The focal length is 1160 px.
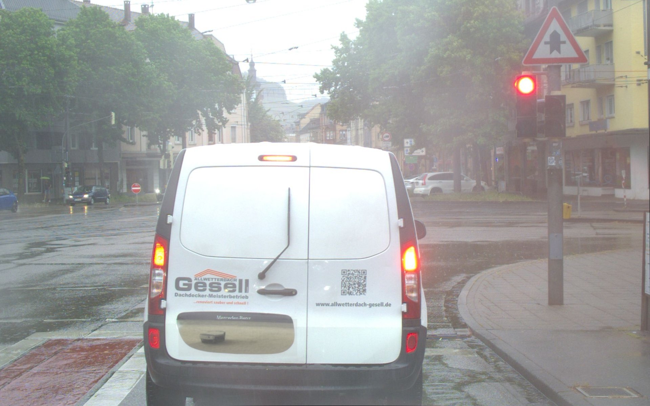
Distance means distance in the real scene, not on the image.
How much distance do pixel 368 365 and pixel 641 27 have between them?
6237mm

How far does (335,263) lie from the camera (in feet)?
22.5

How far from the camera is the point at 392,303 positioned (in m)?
6.87

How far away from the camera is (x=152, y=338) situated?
267 inches

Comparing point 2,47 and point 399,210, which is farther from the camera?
point 2,47

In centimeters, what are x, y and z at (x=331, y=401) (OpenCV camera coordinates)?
(5, 118, 681)

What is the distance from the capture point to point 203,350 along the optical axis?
6841 millimetres

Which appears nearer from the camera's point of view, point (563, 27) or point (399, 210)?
point (399, 210)

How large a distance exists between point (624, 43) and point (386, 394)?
20.7 ft

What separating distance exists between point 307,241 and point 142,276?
1.01 metres

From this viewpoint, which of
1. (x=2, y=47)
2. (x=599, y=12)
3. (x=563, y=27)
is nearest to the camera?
(x=599, y=12)

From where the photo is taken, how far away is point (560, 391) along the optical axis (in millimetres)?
8330

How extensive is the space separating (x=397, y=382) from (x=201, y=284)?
1.30 m

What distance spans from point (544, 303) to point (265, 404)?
352 inches

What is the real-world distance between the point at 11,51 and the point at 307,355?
72.7 m

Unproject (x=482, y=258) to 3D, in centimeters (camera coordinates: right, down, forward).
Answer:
(95, 35, 691)

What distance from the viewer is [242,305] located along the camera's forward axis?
6.86 metres

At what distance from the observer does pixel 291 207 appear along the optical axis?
6.85 metres

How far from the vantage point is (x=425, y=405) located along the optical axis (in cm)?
684

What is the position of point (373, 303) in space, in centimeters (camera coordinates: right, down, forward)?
(30, 61, 686)

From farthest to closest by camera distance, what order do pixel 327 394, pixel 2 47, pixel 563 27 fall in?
pixel 2 47
pixel 563 27
pixel 327 394

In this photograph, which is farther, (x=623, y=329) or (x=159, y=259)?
(x=623, y=329)

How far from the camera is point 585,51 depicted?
48.1 ft
